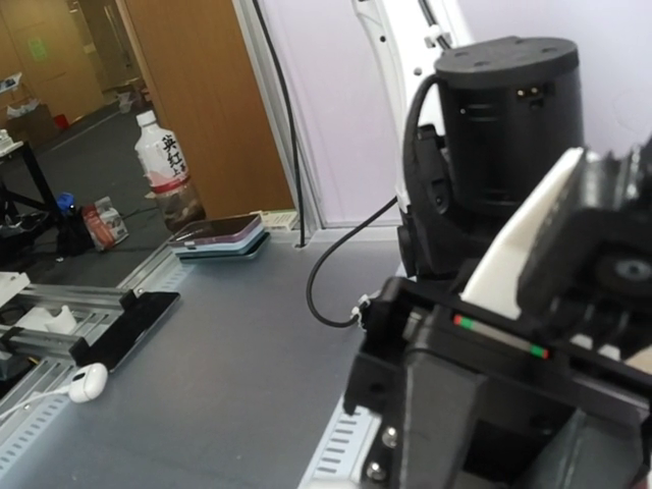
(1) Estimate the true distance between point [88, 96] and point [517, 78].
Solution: 640.6 centimeters.
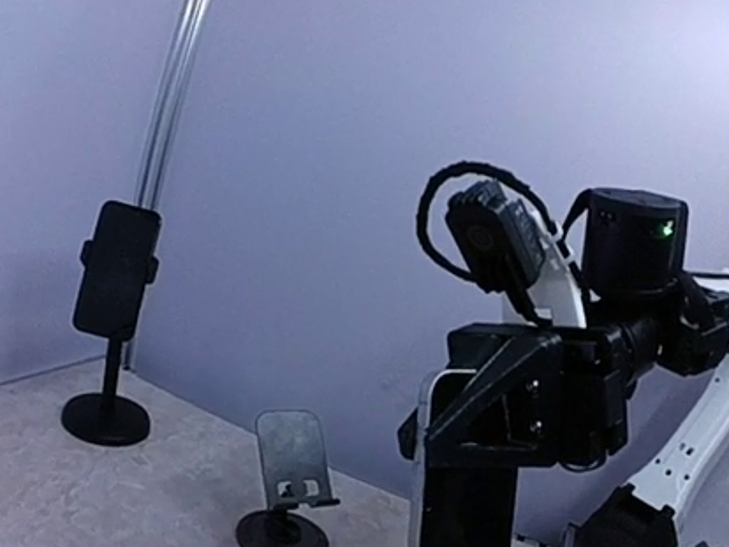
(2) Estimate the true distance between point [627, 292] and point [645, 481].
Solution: 25.5 centimeters.
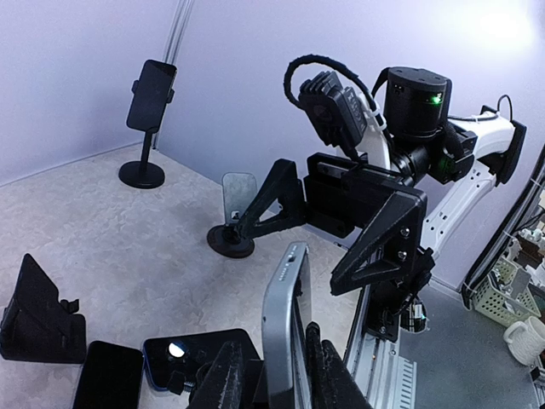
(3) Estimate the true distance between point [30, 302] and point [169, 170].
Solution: 55.4 centimeters.
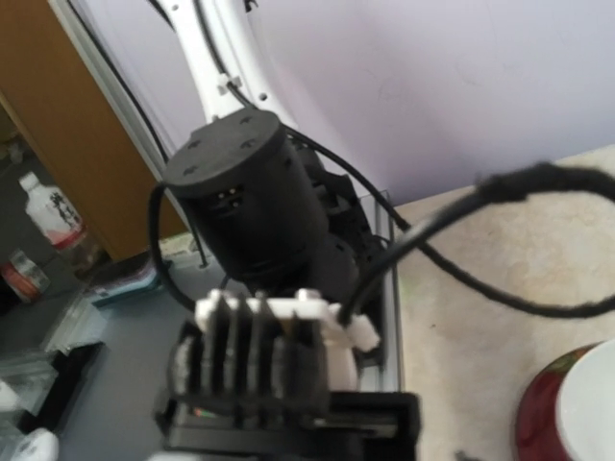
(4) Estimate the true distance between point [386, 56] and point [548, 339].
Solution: 39.4 centimeters.
